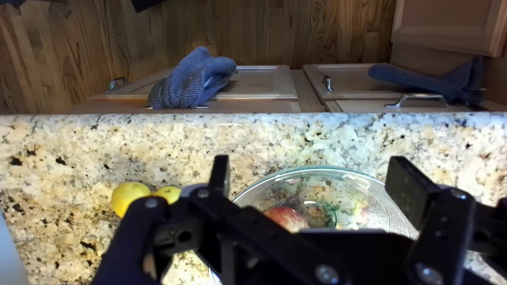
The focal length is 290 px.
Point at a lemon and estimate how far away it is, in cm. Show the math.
Position in the image: (129, 191)
Edges: (112, 207), (142, 184)
Span in the image = √((142 - 112)² + (207 - 184)²) = 38 px
Real span ≈ 5.6 cm
Depth = focal length · real span / span in the image = 290 · 5.6 / 38 = 42.7 cm
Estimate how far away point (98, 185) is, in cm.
49.3
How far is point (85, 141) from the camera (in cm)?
46.3
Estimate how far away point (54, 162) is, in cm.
48.2
